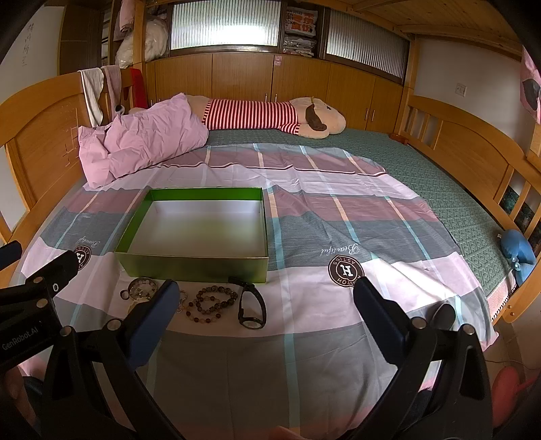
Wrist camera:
The point at (114,210) or the point at (121,124), farther from camera? -> The point at (121,124)
How far back from the lens is the point at (325,278) in cm? -> ~37.8 cm
Locate the black watch and estimate the distance from the camera (cm). -> (251,306), 32.4 cm
Give the depth of the empty green box relative to the camera. (Unit: cm) -> ~32.2 cm
